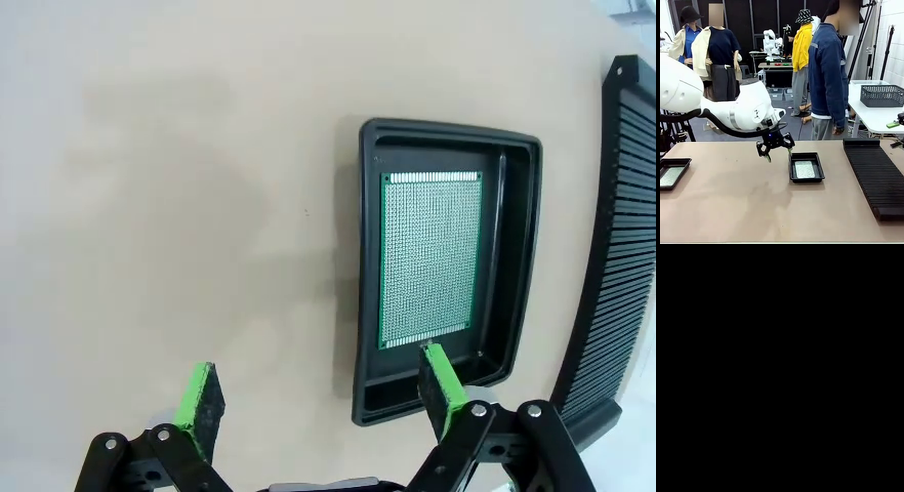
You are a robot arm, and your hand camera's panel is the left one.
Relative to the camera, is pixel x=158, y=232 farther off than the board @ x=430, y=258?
No
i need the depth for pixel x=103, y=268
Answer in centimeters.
17.4 centimeters
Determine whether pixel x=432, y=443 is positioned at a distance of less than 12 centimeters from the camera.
No
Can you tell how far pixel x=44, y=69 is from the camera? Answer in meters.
0.137 meters
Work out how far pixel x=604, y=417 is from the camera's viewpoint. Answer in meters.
0.377 meters
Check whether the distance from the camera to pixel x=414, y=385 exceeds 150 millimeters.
Yes
